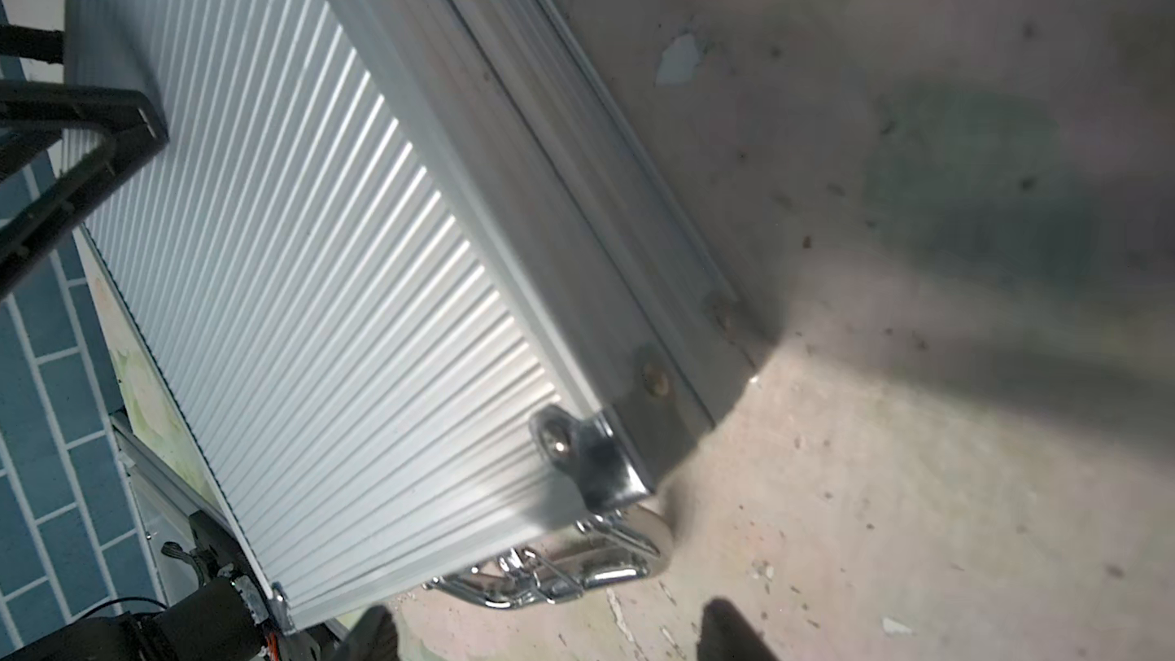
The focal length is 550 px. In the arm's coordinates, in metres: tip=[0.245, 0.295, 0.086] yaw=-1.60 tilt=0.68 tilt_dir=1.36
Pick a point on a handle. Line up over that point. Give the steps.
Handle: at (551, 575)
Where the gripper would land: (703, 423)
Offset right in the image ≈ -0.045 m
Offset up in the image ≈ -0.074 m
Image right, in the arm's axes = (cos(yaw), sin(yaw)) = (cos(-1.60), sin(-1.60)) = (-0.029, -1.000)
Image up, in the arm's axes = (-sin(yaw), cos(yaw)) = (1.000, -0.029)
Move = offset right × image right + offset up × image up = -0.045 × (-0.029, -1.000) + (-0.074) × (1.000, -0.029) = (-0.073, 0.047) m
Goal = tip + move = (0.245, 0.295) + (-0.073, 0.047) = (0.172, 0.342) m
Length of the move = √((-0.073)² + 0.047²) = 0.087 m
Lined up already (within 0.02 m)? 0.087 ≥ 0.02, so no
